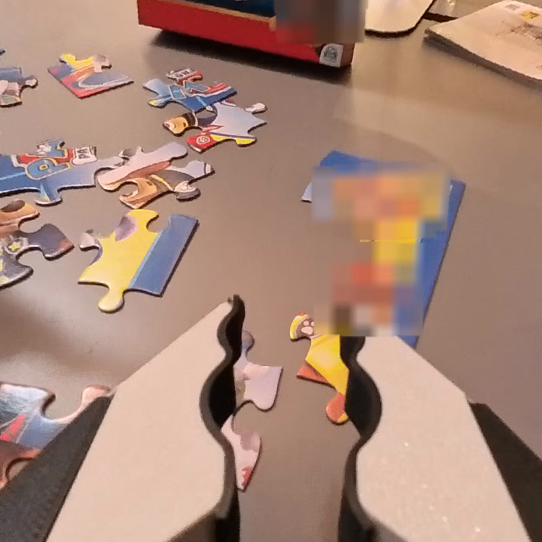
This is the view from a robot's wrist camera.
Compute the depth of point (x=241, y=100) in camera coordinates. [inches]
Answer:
approximately 14.8 in
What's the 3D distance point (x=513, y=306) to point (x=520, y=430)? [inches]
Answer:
approximately 2.8 in
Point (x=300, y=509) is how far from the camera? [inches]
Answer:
approximately 6.3 in
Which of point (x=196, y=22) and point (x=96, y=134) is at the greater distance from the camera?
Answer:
point (x=196, y=22)
